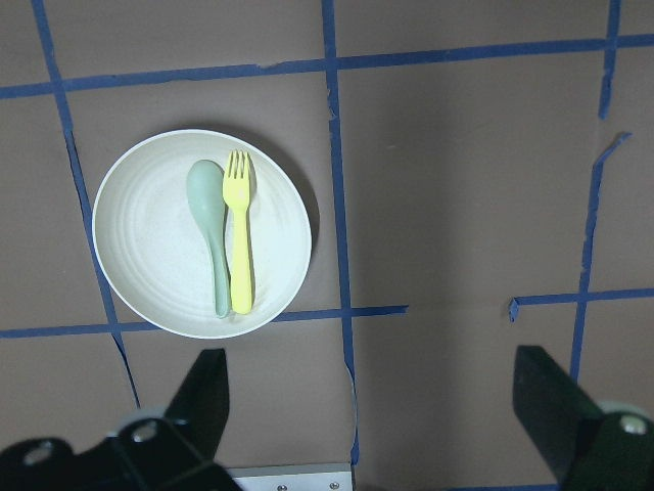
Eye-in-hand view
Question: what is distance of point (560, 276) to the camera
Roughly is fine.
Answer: 47 centimetres

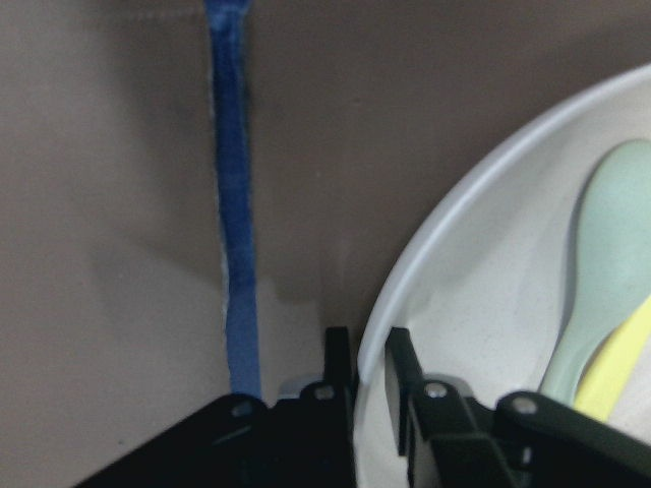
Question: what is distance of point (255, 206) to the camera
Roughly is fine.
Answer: 13 centimetres

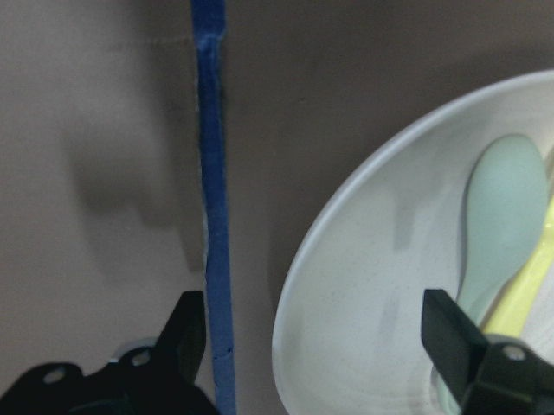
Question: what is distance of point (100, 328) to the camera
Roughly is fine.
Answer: 16 centimetres

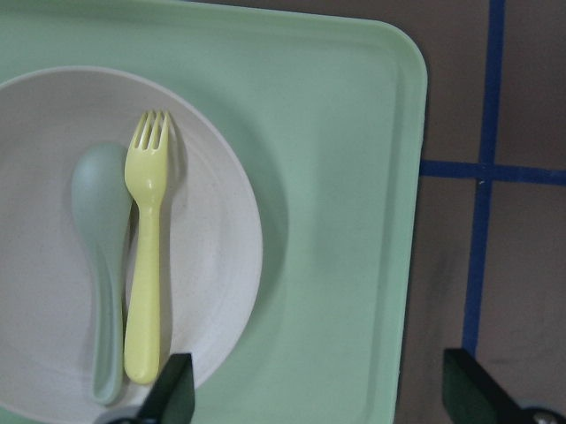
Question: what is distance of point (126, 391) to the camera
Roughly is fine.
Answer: 25 centimetres

